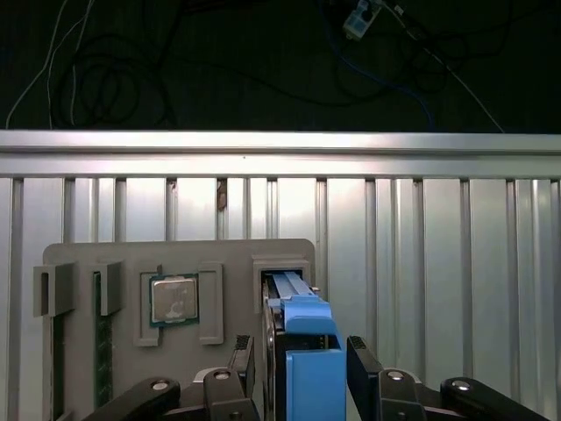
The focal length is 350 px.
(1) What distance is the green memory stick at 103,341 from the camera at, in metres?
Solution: 0.247
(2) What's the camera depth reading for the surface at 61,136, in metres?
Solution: 0.270
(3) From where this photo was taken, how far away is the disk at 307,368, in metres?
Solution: 0.115
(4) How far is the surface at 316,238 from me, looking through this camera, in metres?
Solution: 0.279
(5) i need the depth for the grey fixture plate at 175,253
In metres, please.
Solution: 0.264
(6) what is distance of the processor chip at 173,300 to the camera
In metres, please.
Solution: 0.254
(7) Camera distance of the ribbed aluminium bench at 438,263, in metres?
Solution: 0.283
